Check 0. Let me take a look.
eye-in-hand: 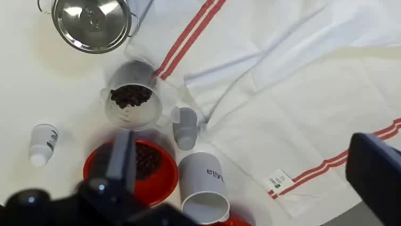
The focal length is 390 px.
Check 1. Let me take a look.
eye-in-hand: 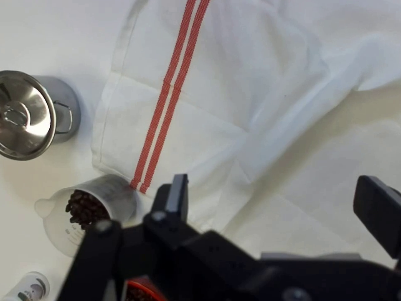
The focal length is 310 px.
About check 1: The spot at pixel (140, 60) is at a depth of thirty-eight centimetres.
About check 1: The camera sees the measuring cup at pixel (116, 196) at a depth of thirty-six centimetres.
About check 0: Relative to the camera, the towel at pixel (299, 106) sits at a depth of sixty-nine centimetres.
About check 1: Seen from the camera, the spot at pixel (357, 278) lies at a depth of nine centimetres.
